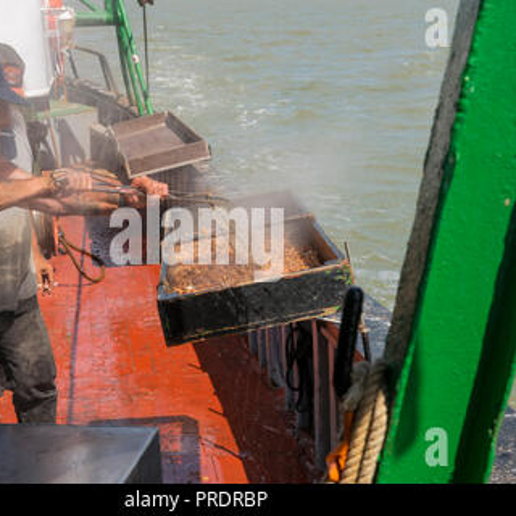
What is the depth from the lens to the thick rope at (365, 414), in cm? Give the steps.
Edges: (382, 361), (358, 483)
True size across the line of sight: about 28.5 cm
Apparent size = sqrt((382 - 358)^2 + (483 - 361)^2) = 124 px
Focal length: about 680 px
Depth = focal length * true size / apparent size = 680 * 28.5 / 124 = 156.3 cm
